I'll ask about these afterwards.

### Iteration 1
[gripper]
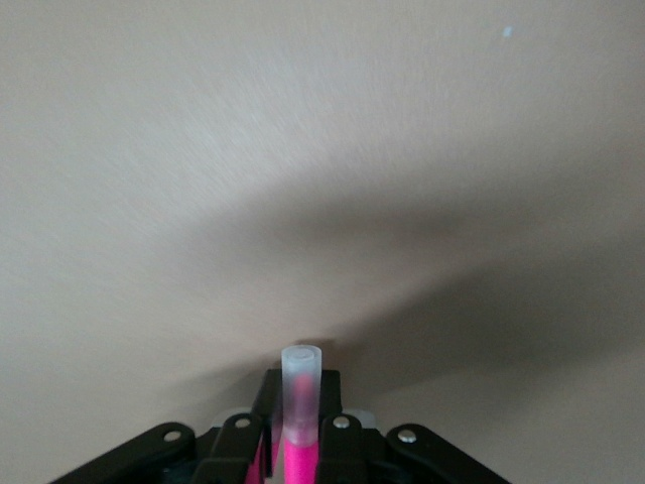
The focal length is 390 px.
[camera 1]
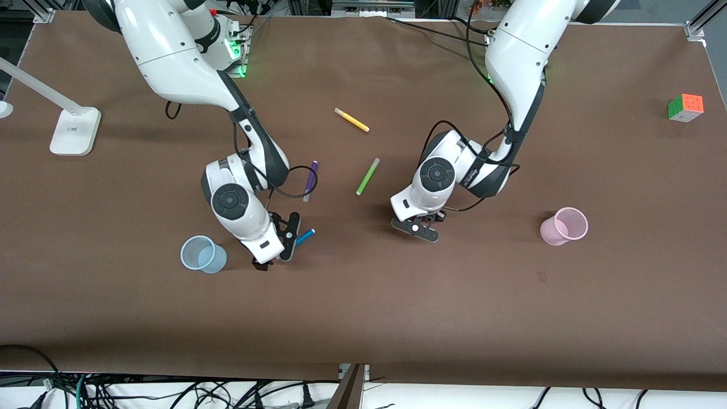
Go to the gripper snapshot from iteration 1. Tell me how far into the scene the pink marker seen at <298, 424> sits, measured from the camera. 0.15 m
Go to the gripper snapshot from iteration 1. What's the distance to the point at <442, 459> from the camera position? 0.10 m

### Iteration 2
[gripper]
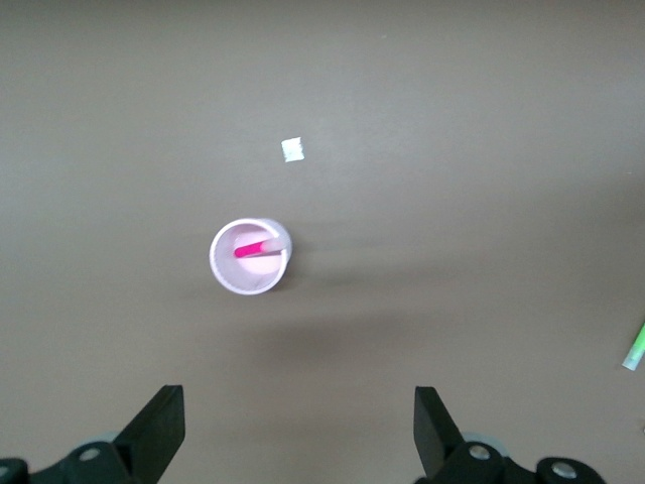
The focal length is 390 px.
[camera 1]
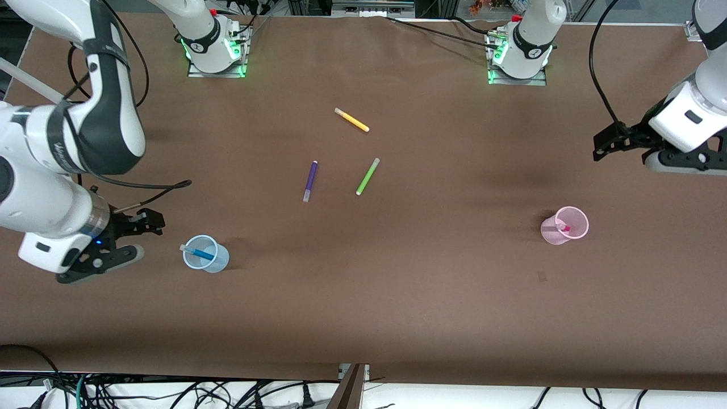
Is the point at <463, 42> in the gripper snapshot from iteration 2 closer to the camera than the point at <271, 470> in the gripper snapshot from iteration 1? No
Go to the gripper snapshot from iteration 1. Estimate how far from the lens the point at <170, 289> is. 0.16 m
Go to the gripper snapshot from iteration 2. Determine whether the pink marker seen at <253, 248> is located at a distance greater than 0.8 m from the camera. No
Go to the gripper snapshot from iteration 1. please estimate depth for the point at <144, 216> 0.15 m
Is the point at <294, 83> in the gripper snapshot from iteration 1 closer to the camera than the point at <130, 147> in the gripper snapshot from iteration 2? Yes
